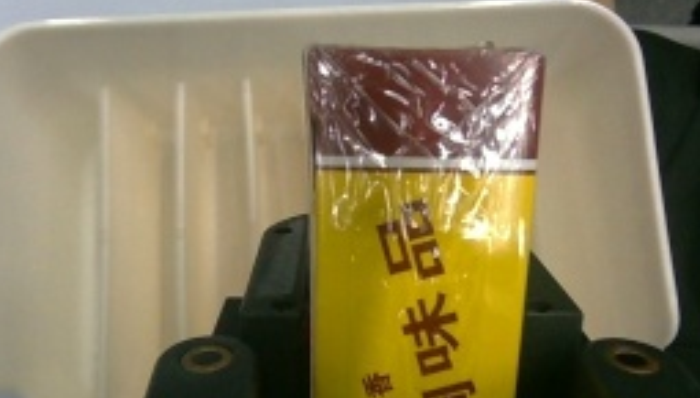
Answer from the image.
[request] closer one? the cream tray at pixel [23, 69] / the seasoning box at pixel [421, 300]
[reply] seasoning box
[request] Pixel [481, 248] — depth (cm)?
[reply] 7.4
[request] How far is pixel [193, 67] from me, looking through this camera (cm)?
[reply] 23.3
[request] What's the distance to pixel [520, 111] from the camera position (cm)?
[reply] 7.4
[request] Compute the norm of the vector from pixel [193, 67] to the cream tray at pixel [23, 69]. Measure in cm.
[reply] 6.1
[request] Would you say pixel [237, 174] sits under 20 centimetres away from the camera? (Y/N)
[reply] N.
